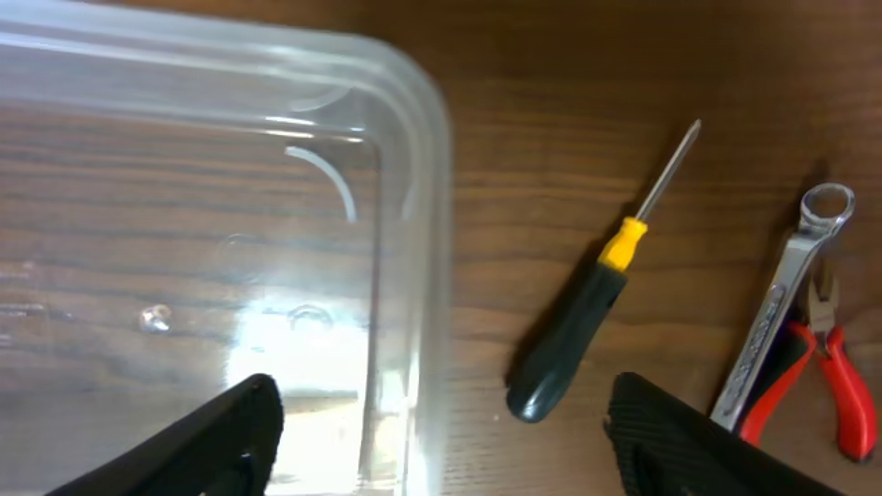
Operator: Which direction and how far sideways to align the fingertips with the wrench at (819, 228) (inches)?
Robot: 7 inches right
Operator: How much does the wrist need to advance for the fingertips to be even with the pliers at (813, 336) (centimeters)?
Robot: approximately 10 centimeters
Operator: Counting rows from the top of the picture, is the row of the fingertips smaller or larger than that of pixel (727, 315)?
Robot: larger
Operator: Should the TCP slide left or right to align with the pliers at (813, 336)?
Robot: right
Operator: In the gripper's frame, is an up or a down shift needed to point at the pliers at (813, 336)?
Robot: down
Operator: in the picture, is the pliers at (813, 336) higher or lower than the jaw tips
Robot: higher
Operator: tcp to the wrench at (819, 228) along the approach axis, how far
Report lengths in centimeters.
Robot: approximately 12 centimeters
